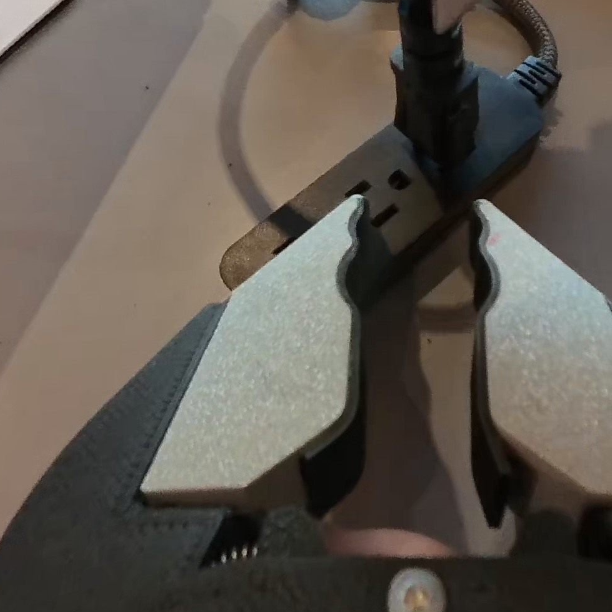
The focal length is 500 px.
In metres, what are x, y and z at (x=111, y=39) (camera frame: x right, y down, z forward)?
(-0.079, -0.118, 0.231)

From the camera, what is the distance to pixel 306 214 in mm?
161

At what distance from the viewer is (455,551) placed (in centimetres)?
14.8

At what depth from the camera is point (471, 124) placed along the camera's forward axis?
139 millimetres

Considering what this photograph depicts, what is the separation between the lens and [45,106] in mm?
226

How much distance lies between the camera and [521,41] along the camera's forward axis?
190 mm

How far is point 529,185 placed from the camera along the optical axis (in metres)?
0.17

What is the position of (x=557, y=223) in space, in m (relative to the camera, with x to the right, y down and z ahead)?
(0.094, -0.031, 0.166)

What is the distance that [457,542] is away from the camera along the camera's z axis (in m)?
0.15

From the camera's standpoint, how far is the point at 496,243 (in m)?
0.10

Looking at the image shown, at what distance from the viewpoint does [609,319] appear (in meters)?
0.08

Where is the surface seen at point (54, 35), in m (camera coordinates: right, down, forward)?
(-0.103, -0.120, 0.238)
